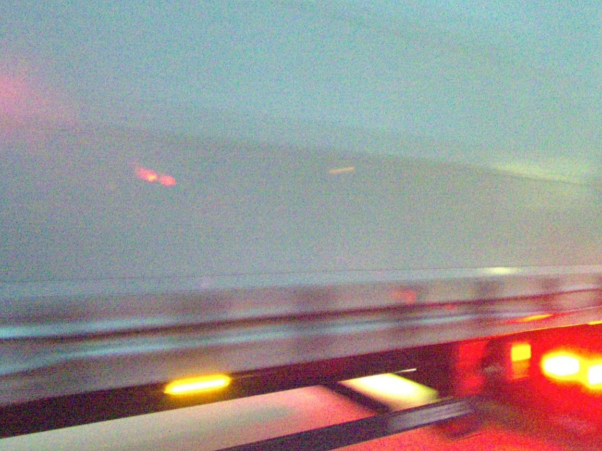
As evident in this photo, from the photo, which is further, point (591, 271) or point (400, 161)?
point (591, 271)

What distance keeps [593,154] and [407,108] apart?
160cm

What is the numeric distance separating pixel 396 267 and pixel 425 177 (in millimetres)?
455

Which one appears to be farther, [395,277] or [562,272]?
[562,272]

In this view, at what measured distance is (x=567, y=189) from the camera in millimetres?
3175

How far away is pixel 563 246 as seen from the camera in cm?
314

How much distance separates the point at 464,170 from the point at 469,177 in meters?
0.05

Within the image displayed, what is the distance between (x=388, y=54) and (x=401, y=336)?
1288 millimetres

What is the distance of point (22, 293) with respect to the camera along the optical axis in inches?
63.6

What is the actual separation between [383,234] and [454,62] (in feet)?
3.10

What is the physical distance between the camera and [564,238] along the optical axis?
3128mm

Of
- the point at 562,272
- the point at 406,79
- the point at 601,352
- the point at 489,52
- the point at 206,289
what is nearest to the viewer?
the point at 206,289

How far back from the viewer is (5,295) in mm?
1591

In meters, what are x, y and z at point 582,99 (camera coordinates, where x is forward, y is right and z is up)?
(3.24, 1.78, 0.76)

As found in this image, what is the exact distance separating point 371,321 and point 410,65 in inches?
47.5

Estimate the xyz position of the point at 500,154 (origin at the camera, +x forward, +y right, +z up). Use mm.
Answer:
(2899, 1129, 382)

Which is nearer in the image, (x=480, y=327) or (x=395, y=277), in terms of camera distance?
(x=395, y=277)

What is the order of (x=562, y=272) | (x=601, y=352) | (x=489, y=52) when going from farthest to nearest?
(x=601, y=352) → (x=562, y=272) → (x=489, y=52)

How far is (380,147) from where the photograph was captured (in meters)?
2.44

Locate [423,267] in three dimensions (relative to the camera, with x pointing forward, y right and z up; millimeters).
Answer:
(2454, 591, -193)

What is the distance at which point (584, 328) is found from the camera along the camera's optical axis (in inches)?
142

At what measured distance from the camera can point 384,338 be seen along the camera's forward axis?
2.40m

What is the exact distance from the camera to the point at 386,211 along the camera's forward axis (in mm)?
2452
